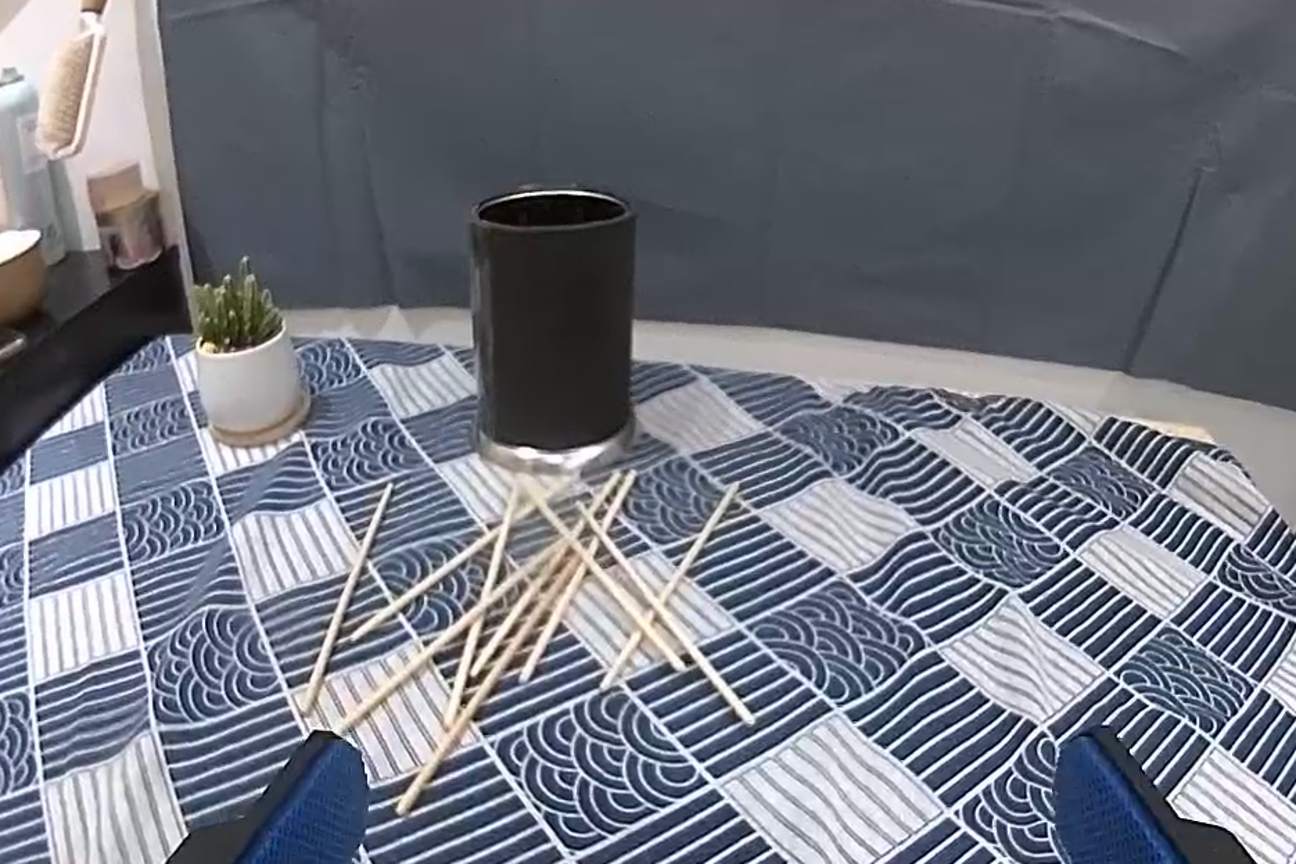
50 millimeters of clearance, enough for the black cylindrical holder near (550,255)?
No.
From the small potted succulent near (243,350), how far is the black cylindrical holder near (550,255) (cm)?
24.9
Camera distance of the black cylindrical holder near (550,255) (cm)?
48.3
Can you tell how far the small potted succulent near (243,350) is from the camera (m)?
0.542
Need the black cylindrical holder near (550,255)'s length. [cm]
19.3
